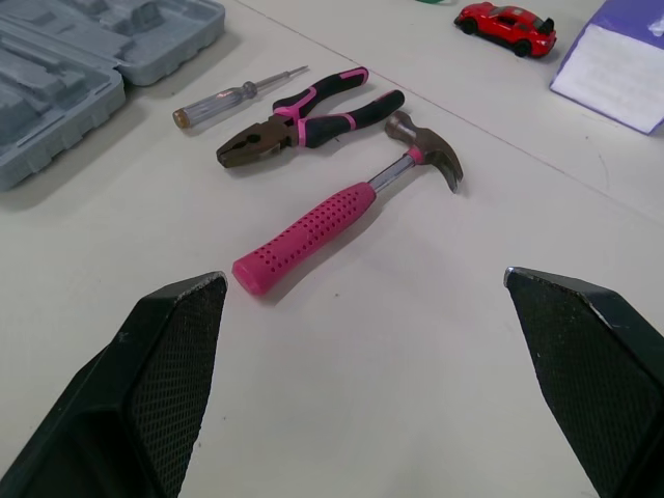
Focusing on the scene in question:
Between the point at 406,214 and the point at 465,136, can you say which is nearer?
the point at 406,214

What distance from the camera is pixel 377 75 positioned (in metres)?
0.365

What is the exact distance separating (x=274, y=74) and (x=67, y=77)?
0.503 ft

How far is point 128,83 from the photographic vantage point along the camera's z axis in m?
0.307

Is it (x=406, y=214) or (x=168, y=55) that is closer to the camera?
(x=406, y=214)

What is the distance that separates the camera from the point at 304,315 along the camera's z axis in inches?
8.47

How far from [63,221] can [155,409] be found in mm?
211

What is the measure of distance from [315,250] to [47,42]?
26.4 cm

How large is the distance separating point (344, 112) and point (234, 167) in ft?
0.341

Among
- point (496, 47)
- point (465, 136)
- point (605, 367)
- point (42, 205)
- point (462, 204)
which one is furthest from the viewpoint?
point (496, 47)

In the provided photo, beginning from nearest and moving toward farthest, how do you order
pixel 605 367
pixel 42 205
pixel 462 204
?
pixel 605 367 < pixel 42 205 < pixel 462 204

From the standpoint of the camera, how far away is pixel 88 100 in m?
0.267

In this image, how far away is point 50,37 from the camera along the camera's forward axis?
302 mm

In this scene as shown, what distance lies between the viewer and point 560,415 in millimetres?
80

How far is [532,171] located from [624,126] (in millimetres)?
143

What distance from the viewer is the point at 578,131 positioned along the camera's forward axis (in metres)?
0.363

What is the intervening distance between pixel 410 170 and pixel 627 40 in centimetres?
23.1

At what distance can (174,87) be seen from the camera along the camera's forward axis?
1.033 feet

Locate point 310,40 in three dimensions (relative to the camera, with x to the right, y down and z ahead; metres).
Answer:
(-0.021, -0.201, 0.388)

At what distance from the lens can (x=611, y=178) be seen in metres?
0.328

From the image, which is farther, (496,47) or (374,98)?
(496,47)

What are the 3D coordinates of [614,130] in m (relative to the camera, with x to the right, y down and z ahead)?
(0.261, -0.111, 0.372)

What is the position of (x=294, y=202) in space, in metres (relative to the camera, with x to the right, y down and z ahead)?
(-0.025, -0.030, 0.262)
